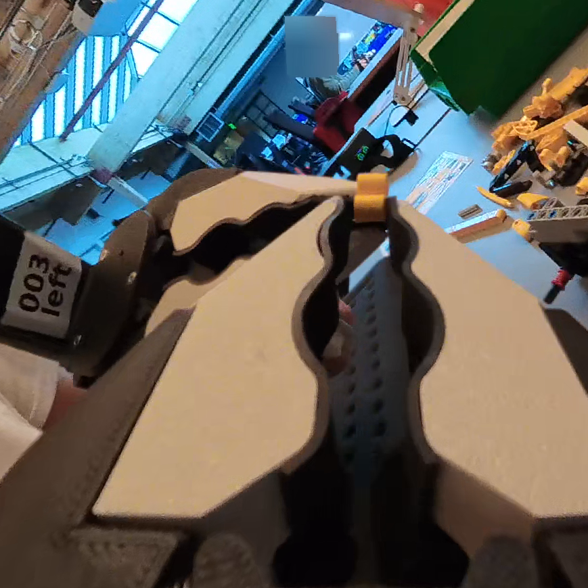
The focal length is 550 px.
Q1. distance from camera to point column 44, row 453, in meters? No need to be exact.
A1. The distance between the lens and point column 44, row 453 is 0.08 m.

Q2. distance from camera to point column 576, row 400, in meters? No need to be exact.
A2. The distance between the lens and point column 576, row 400 is 0.07 m.

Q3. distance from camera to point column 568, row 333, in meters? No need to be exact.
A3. The distance between the lens and point column 568, row 333 is 0.08 m.

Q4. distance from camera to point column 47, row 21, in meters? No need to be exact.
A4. The distance between the lens and point column 47, row 21 is 4.97 m.

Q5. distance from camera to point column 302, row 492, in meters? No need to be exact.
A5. The distance between the lens and point column 302, row 492 is 0.07 m.

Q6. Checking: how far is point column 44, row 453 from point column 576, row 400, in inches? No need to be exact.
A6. Point column 44, row 453 and point column 576, row 400 sit about 3 in from each other.

